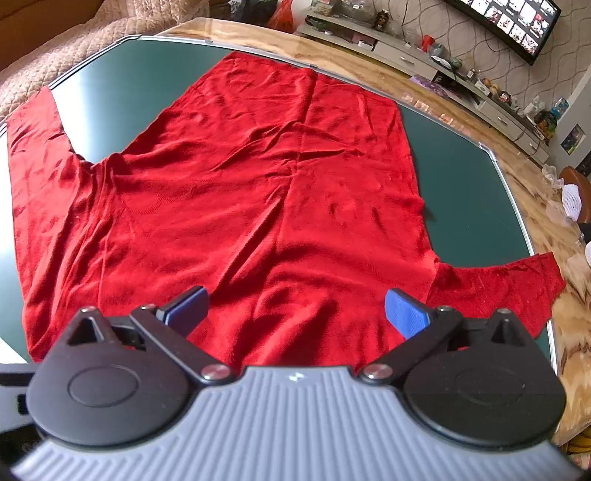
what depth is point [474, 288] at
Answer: 254 millimetres
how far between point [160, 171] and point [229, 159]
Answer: 68 millimetres
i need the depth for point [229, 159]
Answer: 258 millimetres
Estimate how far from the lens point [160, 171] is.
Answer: 231 millimetres
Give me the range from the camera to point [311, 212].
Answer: 250 millimetres
